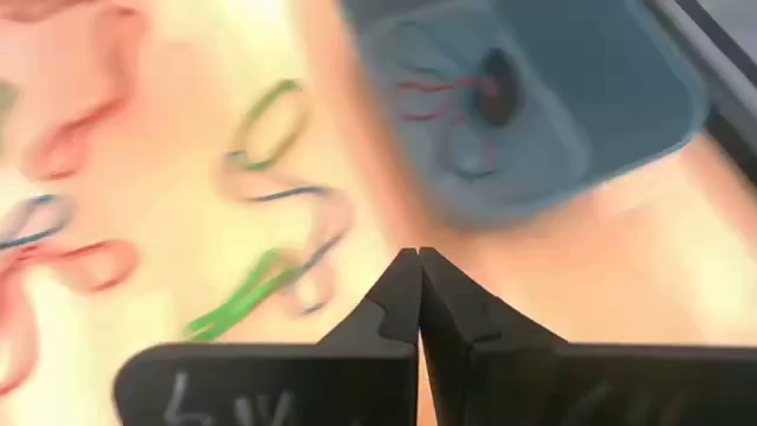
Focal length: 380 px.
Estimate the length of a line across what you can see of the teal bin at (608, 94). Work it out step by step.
True size ≈ 17.5 cm
Edge pixels: (385, 113), (704, 113)
Size in the image = 704 - 385 = 319 px
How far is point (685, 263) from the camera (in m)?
0.237
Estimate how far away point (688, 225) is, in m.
0.245
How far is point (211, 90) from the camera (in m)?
0.276
